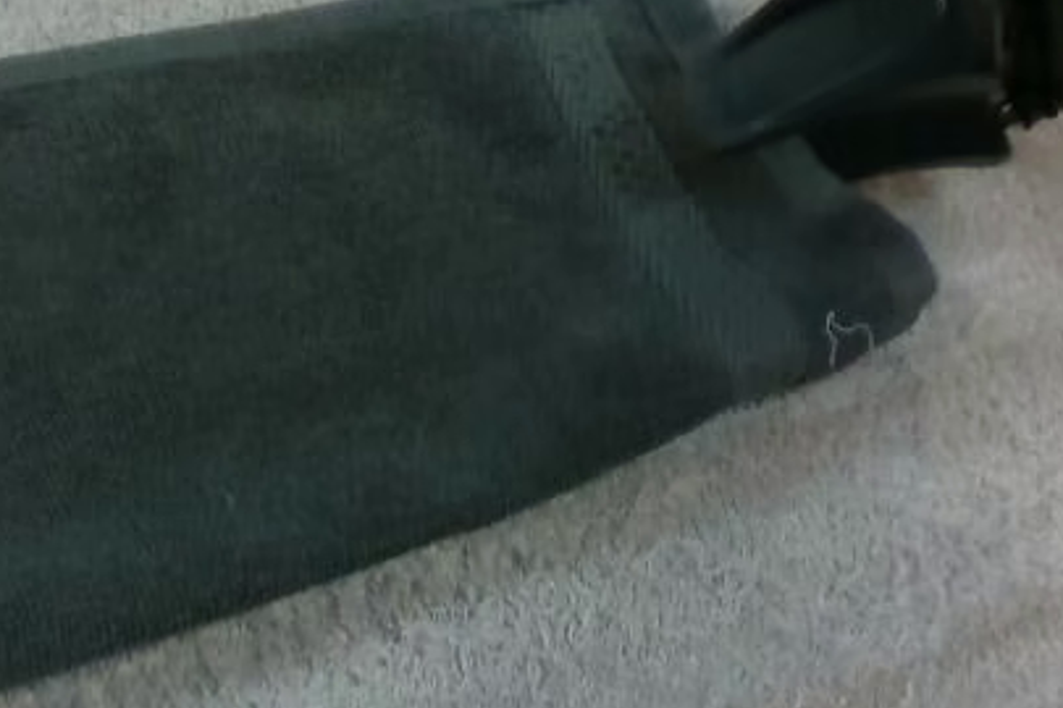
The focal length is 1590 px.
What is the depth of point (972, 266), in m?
0.507
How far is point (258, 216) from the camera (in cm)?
38.6
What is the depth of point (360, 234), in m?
0.395
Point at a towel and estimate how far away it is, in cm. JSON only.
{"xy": [295, 302], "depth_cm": 38.1}
